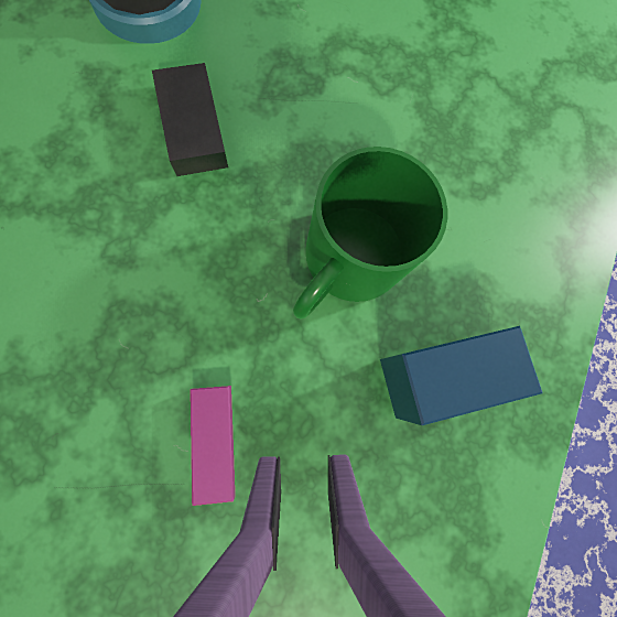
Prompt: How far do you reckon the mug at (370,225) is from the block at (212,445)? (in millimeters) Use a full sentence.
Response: Measured point to point, the mug at (370,225) and the block at (212,445) are 197 mm apart.

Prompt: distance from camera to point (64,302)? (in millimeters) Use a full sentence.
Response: The estimated depth of point (64,302) from the camera is 271 mm.

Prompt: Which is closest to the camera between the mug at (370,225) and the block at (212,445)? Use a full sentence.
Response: The nearer to the camera, of the mug at (370,225) and the block at (212,445), is the block.

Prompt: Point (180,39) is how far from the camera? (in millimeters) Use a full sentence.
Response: The z-distance from the camera to point (180,39) is 321 mm.

